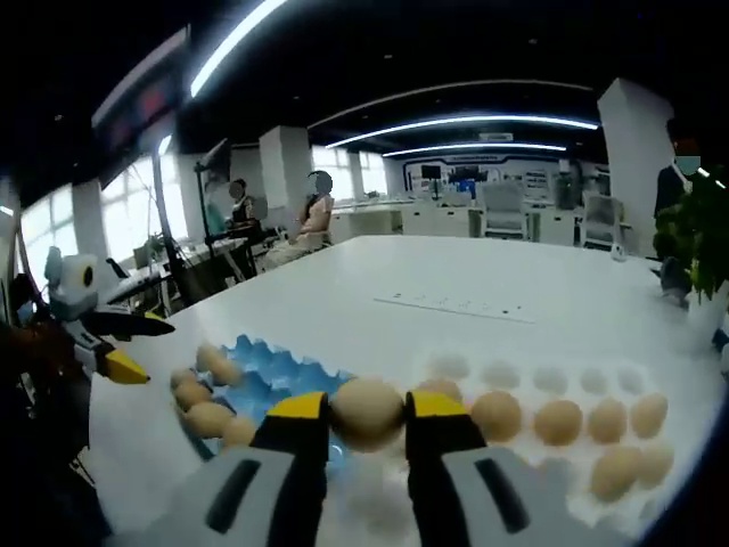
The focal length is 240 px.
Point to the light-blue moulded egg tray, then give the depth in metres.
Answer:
(268,382), 0.214 metres

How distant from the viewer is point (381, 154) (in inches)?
244.18

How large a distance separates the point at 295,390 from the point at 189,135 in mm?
4656

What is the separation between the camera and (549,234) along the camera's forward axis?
181.9 centimetres

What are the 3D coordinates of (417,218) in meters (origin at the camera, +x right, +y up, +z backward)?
(0.554, 0.707, -2.559)

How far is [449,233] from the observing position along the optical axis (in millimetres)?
2388

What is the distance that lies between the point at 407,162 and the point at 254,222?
5366 millimetres

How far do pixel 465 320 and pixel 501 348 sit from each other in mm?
84

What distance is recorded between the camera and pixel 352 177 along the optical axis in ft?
19.48

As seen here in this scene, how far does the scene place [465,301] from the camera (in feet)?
1.29

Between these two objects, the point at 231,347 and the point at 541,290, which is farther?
the point at 541,290

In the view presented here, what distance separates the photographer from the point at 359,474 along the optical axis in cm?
11.8

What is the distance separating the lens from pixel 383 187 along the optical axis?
642.0 cm

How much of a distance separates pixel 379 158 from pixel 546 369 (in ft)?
23.00

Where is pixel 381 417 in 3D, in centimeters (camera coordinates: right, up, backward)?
(0.6, -6.1, -9.5)

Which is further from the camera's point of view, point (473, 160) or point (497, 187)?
point (473, 160)

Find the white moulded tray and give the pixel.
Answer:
(579, 456)

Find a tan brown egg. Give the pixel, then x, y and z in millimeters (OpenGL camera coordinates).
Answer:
(366, 411), at (-1, -58, -96)

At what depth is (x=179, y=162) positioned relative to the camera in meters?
2.92

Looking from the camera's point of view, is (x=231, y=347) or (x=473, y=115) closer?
(x=231, y=347)
